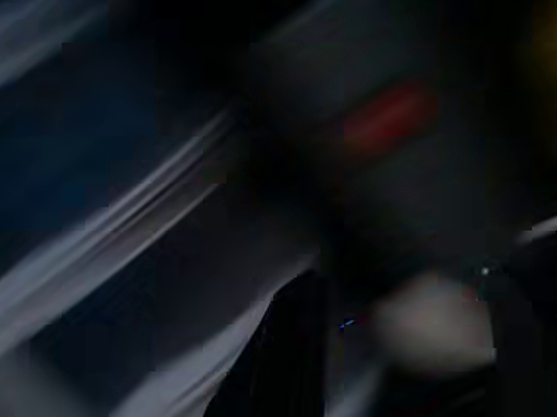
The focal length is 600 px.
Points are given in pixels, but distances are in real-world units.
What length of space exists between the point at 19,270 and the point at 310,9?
21.6 centimetres

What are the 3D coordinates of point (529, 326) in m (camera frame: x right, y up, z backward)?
(0.037, -0.017, -0.083)

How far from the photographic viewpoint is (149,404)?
343 mm

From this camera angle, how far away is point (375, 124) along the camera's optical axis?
37.6cm

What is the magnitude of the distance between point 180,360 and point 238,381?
0.294 meters

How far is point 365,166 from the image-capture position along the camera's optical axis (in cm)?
38.7

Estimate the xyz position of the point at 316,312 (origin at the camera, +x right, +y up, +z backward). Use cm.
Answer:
(0.6, -1.6, -9.0)

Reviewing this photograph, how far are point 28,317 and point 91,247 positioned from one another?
0.149 feet

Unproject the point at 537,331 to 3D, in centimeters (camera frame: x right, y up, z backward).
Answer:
(3.7, -1.8, -8.1)

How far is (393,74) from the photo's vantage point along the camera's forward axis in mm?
367

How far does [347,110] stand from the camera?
1.221ft

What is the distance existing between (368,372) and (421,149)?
157 mm

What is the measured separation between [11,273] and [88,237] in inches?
1.56

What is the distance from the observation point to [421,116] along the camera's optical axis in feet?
1.250

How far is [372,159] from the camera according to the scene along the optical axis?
0.384m

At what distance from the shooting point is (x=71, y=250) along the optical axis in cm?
31.6

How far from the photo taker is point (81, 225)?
0.322 m
